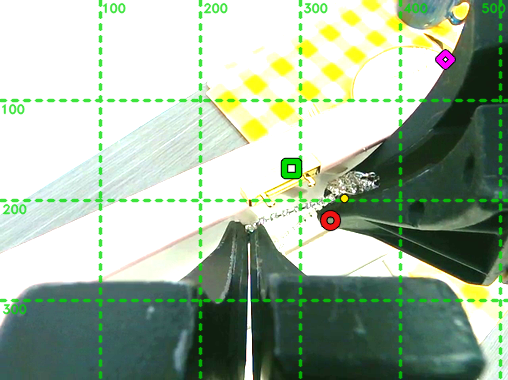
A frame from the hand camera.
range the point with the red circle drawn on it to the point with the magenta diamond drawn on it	41.5 cm
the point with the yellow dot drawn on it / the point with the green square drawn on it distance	4.1 cm
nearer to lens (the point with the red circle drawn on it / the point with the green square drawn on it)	the point with the green square drawn on it
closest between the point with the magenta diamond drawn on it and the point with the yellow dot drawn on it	the point with the yellow dot drawn on it
